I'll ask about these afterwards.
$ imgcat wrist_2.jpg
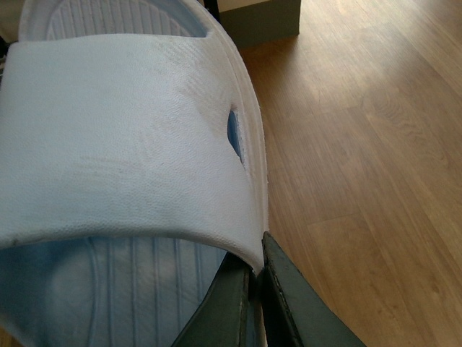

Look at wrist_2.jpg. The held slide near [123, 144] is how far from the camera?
2.8 inches.
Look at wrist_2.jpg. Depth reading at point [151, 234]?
2.5 inches.
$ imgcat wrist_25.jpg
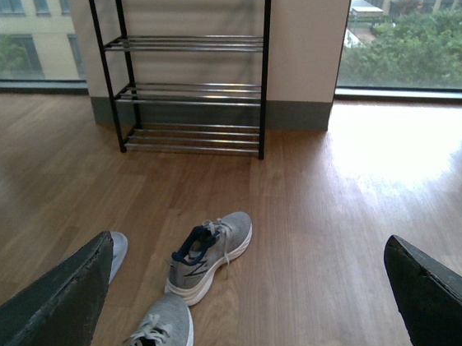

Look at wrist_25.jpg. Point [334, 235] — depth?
32.5 inches.
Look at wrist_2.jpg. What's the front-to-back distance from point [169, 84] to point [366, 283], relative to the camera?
15.5 inches.
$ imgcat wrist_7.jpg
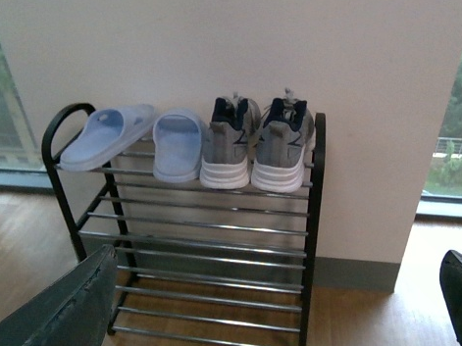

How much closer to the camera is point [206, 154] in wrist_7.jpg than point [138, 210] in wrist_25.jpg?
10.6 inches.
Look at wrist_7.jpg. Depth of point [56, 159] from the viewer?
26.4 inches.
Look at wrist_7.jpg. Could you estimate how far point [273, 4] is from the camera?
23.9 inches.
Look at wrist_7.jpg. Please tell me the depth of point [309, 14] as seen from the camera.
23.8 inches.
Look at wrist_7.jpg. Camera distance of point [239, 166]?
24.9 inches.
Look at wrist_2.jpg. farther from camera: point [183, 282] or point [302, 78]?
Point [302, 78].
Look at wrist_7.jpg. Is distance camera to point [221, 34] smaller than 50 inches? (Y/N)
Y.
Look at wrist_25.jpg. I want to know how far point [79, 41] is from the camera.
47.4 inches.
